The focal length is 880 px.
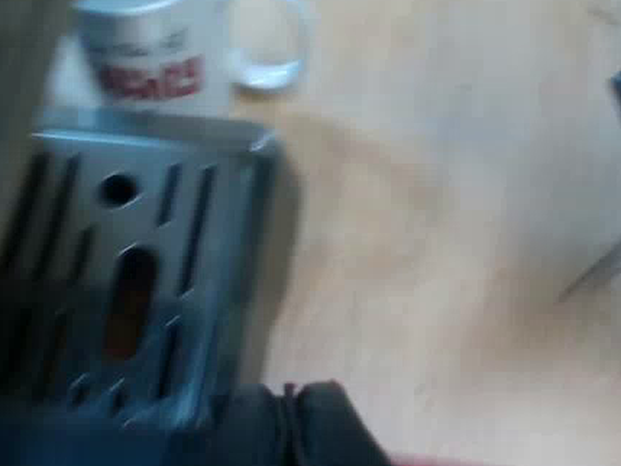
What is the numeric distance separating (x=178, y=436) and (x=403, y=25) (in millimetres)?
377

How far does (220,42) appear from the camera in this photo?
1.435 feet

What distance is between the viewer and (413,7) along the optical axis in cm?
51.7

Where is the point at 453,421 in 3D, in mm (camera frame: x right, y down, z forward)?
(61, 81, 381)

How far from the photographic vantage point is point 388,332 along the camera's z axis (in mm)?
405

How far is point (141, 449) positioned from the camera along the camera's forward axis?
0.579 ft

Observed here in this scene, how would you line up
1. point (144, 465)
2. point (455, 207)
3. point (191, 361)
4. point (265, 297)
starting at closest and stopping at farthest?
1. point (144, 465)
2. point (191, 361)
3. point (265, 297)
4. point (455, 207)

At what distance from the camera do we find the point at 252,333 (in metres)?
0.362

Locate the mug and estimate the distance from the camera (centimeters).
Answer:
[151, 9], 39.2 centimeters

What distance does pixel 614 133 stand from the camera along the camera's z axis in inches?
18.19

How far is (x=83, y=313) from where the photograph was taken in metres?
0.352

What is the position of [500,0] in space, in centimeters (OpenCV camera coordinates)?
(10.8, -13.3, 51.7)

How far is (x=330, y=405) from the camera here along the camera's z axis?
0.107m

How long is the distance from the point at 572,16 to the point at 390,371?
0.796 ft

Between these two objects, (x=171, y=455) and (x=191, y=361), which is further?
(x=191, y=361)

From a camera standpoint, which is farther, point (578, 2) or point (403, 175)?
point (578, 2)

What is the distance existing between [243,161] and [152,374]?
0.350ft

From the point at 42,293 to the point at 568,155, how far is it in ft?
0.879
